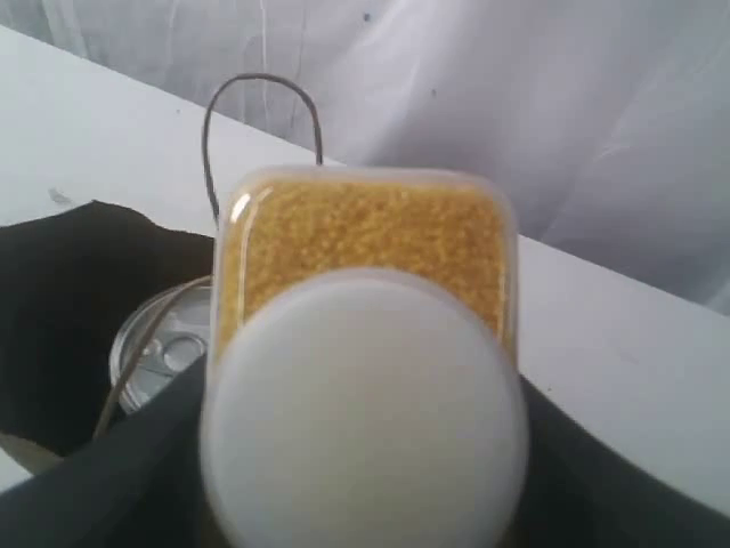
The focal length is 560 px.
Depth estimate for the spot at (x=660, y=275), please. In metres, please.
I'd say 0.785 metres.

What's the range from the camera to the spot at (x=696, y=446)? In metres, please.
It's 0.558 metres away.

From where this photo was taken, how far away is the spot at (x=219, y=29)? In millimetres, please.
Depth: 765 millimetres.

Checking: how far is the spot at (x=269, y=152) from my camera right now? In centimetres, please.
It's about 74.6 centimetres away.

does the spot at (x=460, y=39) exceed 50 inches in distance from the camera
nope

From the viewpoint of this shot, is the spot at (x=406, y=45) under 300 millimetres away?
nope

